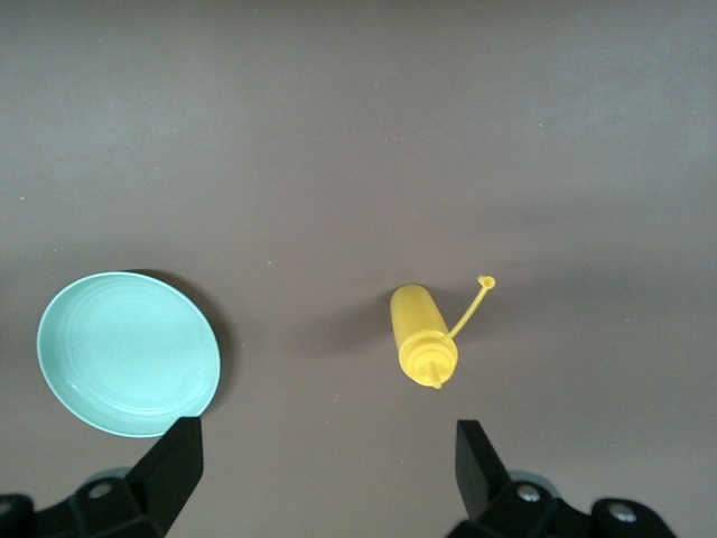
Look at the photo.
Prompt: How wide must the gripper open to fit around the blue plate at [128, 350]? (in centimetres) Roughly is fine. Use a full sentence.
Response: Side to side, the width of the blue plate at [128, 350] is about 20 centimetres.

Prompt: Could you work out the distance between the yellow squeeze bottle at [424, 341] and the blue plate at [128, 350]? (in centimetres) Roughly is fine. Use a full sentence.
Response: The 3D distance between the yellow squeeze bottle at [424, 341] and the blue plate at [128, 350] comes to 35 centimetres.

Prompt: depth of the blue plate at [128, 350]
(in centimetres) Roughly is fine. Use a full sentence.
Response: The blue plate at [128, 350] is at a depth of 49 centimetres.

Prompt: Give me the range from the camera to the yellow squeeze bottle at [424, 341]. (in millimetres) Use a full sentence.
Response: The range from the camera to the yellow squeeze bottle at [424, 341] is 344 millimetres.

